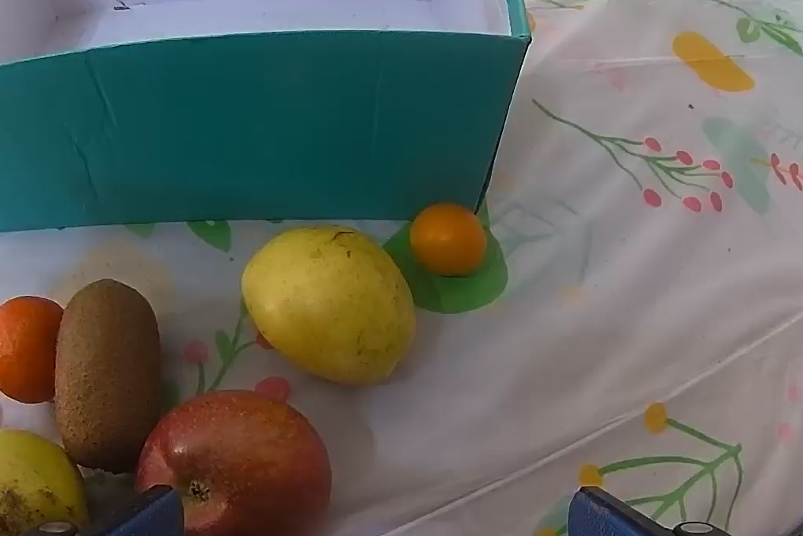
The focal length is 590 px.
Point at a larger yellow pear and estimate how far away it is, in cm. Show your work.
Pixel: (330, 316)
Opposite edges: (265, 243), (400, 361)
Size in the image = √((400 - 265)² + (361 - 243)²) = 179 px
Real size ≈ 6.6 cm
Distance = focal length · real size / size in the image = 590 · 6.6 / 179 = 21.8 cm
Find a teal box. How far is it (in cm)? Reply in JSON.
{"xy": [207, 134], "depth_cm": 21.5}
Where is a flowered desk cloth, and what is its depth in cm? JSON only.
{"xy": [643, 372], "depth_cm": 25.2}
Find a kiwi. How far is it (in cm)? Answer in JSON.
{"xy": [108, 372], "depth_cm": 19.6}
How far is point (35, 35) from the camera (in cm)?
31.8
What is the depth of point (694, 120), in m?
0.334
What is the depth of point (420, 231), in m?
0.250
